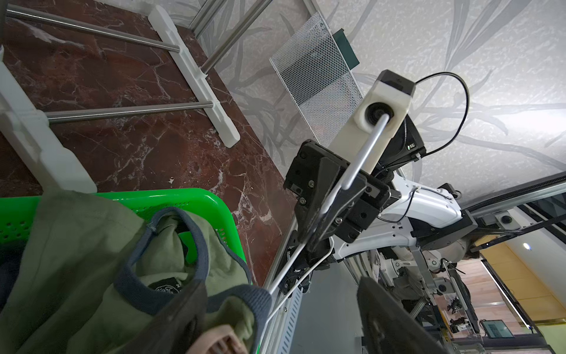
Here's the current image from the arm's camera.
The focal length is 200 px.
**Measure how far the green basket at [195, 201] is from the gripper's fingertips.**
27.3cm, roughly.

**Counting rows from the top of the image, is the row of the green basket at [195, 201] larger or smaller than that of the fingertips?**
The row number is smaller for the green basket at [195, 201].

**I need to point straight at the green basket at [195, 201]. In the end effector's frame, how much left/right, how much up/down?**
Move the gripper 14.3cm to the left and 9.4cm down.

